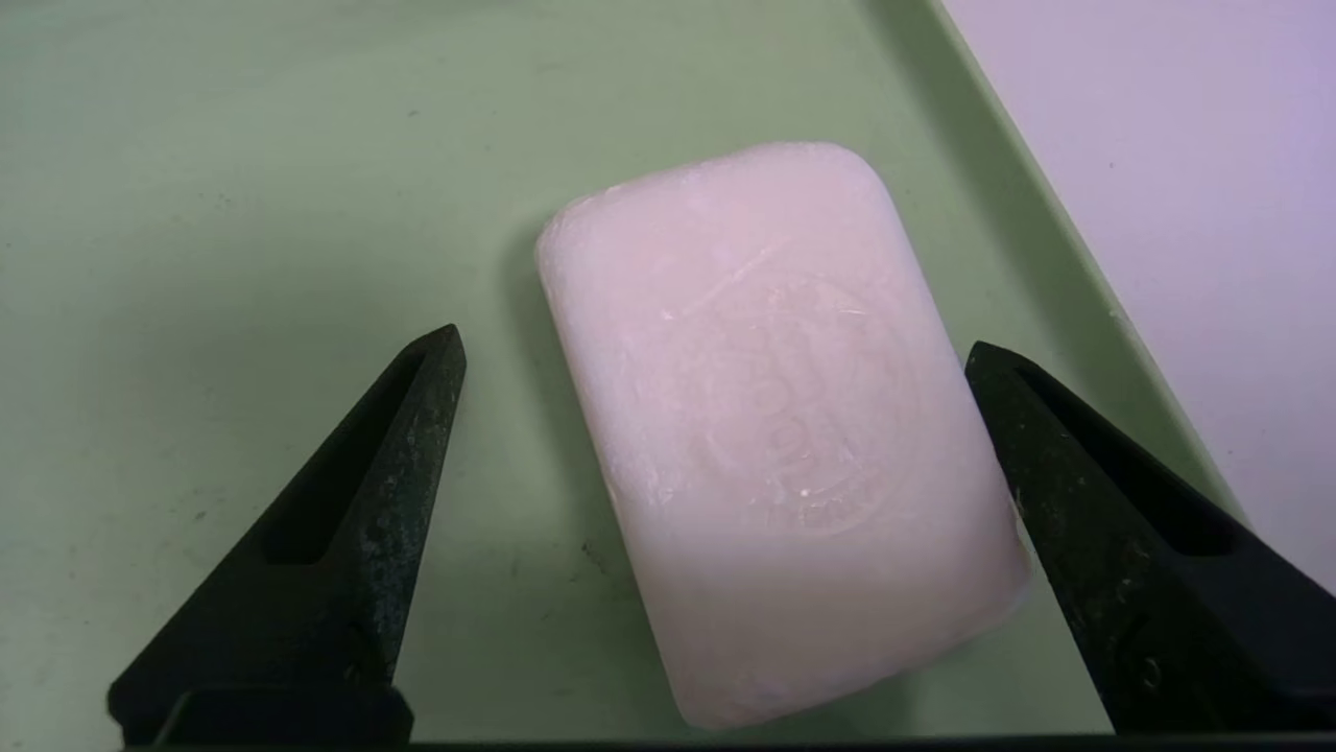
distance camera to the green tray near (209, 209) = 12 centimetres
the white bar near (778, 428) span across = 6 centimetres
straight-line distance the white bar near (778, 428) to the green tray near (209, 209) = 11 centimetres
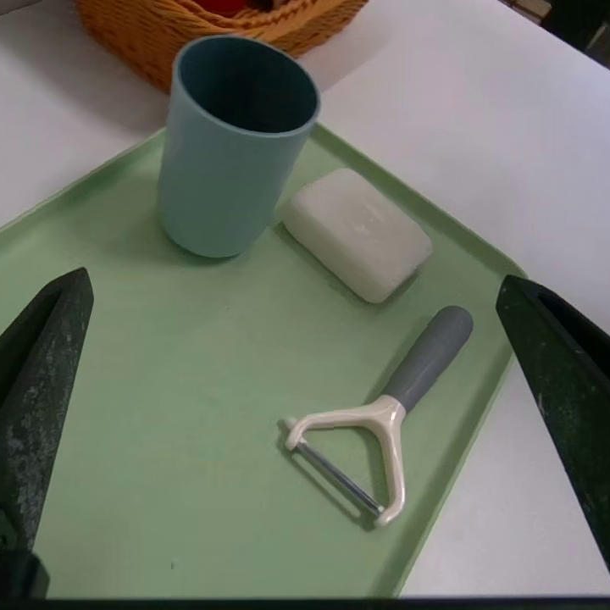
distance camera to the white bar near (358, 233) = 33 centimetres
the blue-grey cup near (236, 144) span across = 7 centimetres
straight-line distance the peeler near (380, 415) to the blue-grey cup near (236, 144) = 15 centimetres
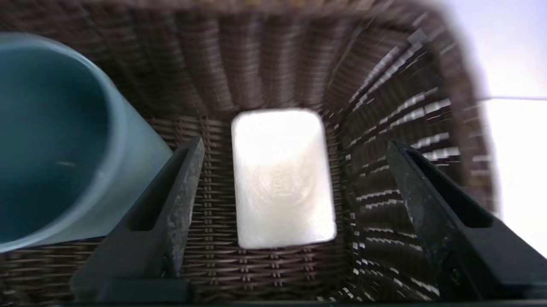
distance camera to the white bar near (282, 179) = 17 centimetres
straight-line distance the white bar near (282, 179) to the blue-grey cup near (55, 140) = 13 centimetres
